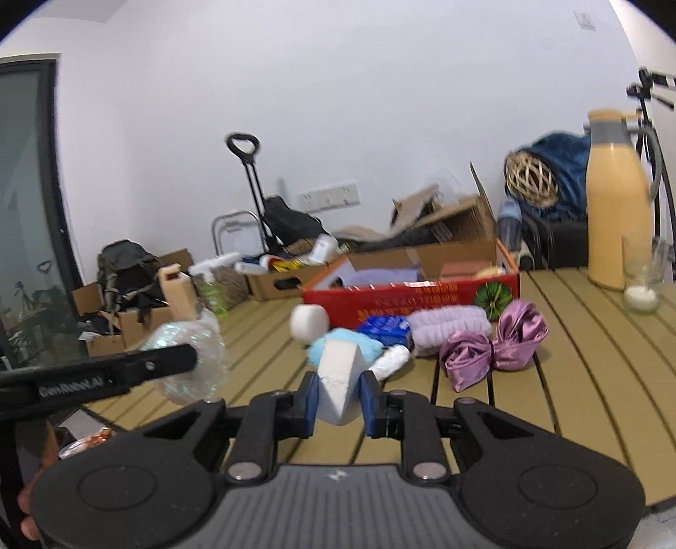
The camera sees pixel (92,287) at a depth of 1425 millimetres.
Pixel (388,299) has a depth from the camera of 440 millimetres.
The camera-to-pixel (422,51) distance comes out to 860 millimetres.
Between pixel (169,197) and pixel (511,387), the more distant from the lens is pixel (169,197).
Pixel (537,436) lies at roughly 62 millimetres from the camera.
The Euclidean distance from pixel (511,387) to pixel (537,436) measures 250 millimetres.
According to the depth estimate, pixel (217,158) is 1290 millimetres from the camera.
